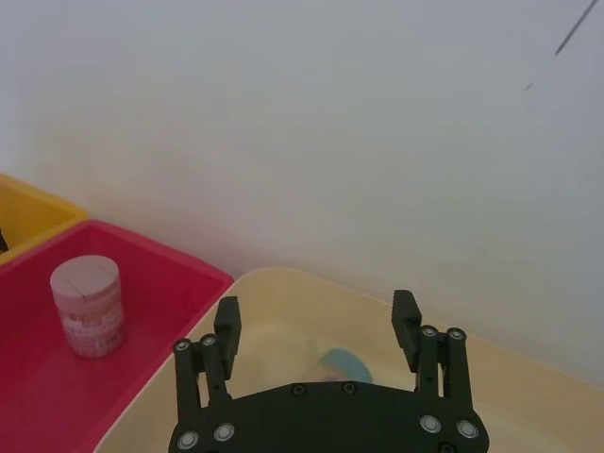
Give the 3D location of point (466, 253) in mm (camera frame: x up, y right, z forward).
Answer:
(-25, 150, 339)

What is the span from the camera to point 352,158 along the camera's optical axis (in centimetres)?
33.8

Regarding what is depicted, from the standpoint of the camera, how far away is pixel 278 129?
1.152ft

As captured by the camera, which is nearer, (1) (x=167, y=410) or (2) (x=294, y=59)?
(1) (x=167, y=410)

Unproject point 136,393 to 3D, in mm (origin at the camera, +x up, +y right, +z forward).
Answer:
(-106, -107, 235)

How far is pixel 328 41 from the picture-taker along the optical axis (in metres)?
0.297

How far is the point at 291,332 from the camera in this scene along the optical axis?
0.382 m

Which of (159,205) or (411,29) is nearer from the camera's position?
(411,29)

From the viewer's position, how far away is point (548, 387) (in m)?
0.318

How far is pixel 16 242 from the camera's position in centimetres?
42.2

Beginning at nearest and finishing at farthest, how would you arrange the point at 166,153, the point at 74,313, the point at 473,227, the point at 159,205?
the point at 74,313 < the point at 473,227 < the point at 166,153 < the point at 159,205

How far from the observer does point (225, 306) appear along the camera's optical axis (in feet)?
0.550

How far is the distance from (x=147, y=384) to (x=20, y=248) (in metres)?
0.193

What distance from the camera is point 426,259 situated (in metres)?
0.358

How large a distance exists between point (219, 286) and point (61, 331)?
0.149 m

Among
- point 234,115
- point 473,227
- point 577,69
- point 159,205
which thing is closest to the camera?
point 577,69

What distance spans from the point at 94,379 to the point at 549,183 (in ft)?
1.325

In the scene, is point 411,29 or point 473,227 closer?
point 411,29

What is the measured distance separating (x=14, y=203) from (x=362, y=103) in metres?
0.388

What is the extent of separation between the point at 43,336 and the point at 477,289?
15.76 inches

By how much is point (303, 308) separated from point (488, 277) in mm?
178

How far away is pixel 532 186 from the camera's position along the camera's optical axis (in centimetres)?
29.4

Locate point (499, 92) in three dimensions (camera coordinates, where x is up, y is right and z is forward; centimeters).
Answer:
(9.9, 14.6, 27.3)
